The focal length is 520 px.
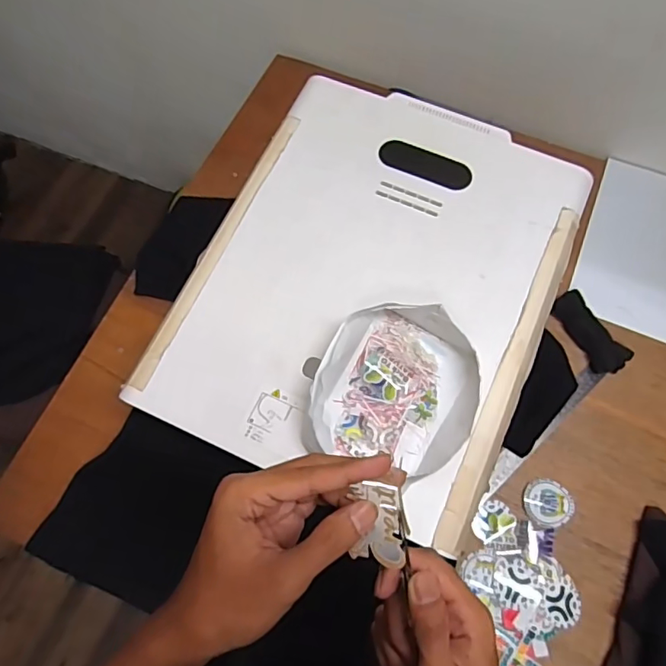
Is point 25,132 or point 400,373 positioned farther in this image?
point 25,132

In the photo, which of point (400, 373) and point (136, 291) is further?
point (136, 291)

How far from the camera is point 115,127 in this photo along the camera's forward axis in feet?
5.860

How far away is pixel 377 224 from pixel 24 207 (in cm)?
165.7

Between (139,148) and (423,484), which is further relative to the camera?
(139,148)

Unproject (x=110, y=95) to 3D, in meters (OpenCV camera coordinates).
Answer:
(-0.734, -0.785, 1.721)

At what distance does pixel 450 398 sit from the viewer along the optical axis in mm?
560

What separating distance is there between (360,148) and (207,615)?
57.0cm

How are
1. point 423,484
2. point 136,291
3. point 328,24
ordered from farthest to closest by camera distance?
point 328,24
point 136,291
point 423,484

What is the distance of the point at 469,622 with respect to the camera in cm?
31.4

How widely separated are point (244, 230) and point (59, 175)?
1.575m

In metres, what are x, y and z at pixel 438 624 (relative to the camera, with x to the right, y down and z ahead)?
(0.061, 0.169, 0.301)

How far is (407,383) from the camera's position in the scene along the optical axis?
562mm

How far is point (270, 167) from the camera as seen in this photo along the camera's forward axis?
0.675 metres

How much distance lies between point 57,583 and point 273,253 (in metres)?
1.231

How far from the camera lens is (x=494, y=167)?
657 millimetres

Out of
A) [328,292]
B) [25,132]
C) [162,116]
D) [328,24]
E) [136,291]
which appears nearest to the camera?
[328,292]

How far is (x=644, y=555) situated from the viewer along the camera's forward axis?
0.646 meters

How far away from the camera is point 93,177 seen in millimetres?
1866

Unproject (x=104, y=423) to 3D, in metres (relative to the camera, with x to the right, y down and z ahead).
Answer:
(-0.328, 0.130, 0.748)

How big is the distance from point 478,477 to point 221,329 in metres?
0.326

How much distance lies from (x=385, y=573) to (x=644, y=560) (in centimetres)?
49.5

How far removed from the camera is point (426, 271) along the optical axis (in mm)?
615
